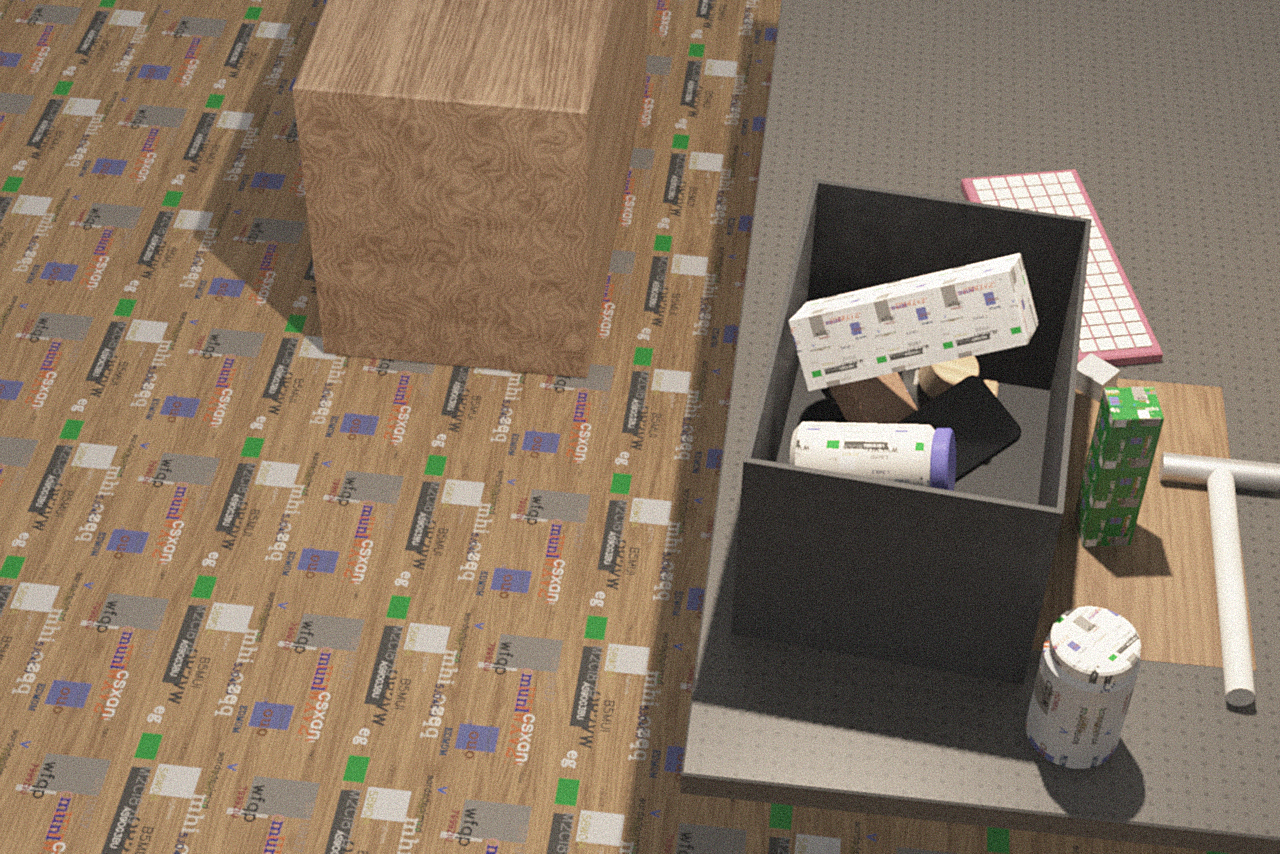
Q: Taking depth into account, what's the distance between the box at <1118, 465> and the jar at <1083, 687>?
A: About 0.26 meters.
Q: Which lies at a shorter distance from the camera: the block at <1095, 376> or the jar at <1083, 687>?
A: It's the jar.
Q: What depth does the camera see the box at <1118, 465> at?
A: Its depth is about 1.91 meters.
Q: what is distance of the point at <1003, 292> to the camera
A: Its depth is about 1.80 meters.
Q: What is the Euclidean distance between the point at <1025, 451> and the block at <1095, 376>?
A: Best guess: 0.12 meters.
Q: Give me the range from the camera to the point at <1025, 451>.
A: I'd estimate 2.07 meters.
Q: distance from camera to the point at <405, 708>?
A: It's roughly 2.79 meters from the lens.
